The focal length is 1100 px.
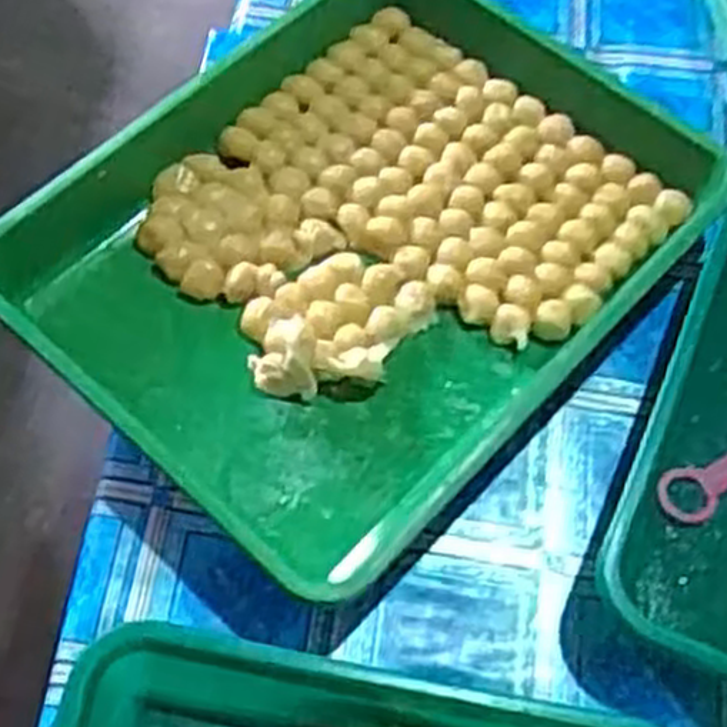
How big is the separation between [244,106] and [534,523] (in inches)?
11.79

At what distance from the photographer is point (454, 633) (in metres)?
0.55

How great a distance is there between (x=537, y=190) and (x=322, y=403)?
0.18 metres

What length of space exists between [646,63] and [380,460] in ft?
1.24

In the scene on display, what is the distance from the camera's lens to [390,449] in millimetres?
578

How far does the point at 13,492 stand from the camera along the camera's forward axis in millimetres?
1336

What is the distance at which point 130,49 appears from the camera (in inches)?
68.60

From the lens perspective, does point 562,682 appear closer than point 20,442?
Yes

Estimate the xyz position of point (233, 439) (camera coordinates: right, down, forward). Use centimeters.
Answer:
(-6.9, 4.0, 57.5)

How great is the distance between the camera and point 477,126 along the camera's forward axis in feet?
2.22

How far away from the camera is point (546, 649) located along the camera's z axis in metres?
0.55

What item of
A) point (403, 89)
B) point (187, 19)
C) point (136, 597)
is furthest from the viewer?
point (187, 19)

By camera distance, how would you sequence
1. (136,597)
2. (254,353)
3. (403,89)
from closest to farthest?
(136,597) < (254,353) < (403,89)

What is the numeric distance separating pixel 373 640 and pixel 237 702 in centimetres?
7.4

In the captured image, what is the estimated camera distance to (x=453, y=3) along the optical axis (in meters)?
0.71

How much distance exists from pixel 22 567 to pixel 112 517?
0.82m

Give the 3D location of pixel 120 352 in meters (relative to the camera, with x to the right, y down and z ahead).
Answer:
(-0.132, -0.006, 0.590)

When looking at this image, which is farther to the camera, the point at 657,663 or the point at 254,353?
the point at 254,353

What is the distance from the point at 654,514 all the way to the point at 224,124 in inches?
13.03

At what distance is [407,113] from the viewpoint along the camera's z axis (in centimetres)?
68.0

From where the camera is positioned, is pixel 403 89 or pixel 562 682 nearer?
pixel 562 682

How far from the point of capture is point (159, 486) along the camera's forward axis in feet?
1.84

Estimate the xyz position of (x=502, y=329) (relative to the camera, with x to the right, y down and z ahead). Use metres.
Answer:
(0.075, -0.019, 0.615)
